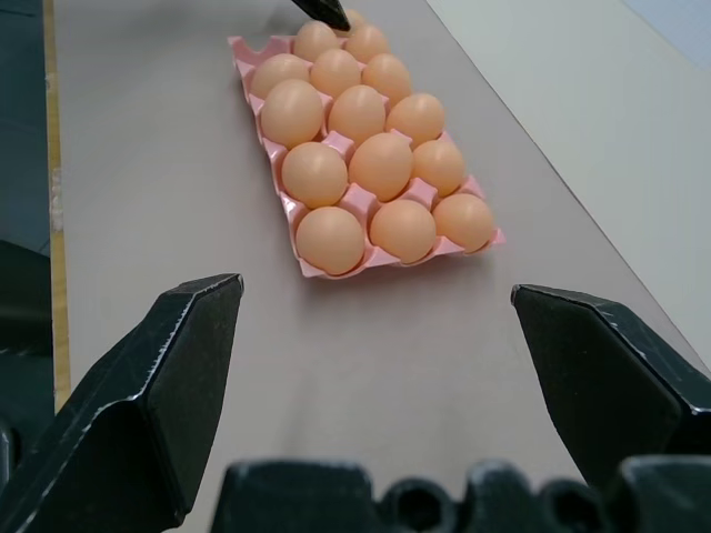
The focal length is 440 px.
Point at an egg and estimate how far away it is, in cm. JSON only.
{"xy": [329, 233], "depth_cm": 23.5}
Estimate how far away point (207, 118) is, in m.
0.328
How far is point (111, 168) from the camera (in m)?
0.284
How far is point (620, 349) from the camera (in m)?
0.067
